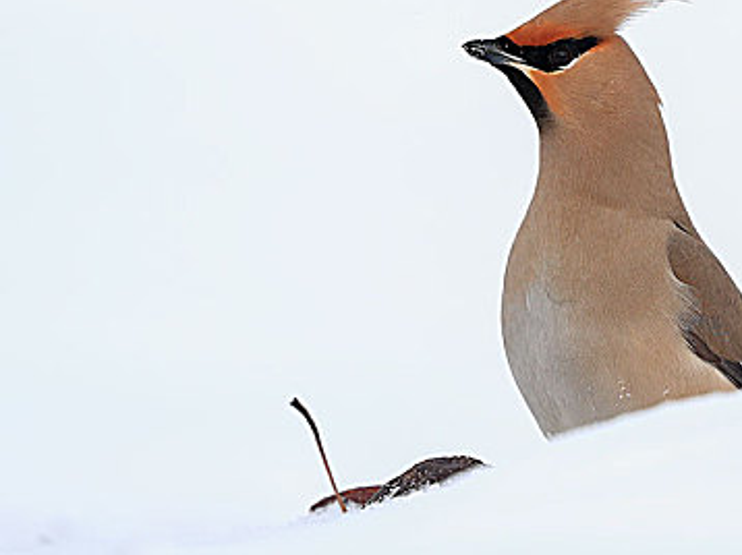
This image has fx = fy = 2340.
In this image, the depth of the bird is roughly 0.631 metres.
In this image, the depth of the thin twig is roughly 0.498 metres.
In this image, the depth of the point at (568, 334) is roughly 0.610 metres.
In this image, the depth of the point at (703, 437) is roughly 0.388 metres.
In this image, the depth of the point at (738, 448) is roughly 0.384 metres.
